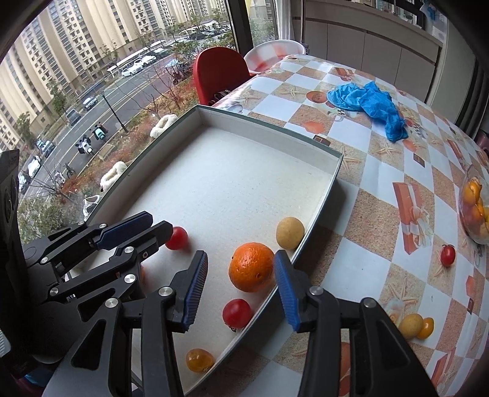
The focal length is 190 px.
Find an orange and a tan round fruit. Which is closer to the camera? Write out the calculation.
Orange: pixel (252, 262), depth ≈ 12.6 cm
Tan round fruit: pixel (289, 234), depth ≈ 14.9 cm
Depths: 12.6 < 14.9
Answer: orange
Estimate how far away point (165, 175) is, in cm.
22.3
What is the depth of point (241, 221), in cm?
18.0
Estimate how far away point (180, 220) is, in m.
0.189
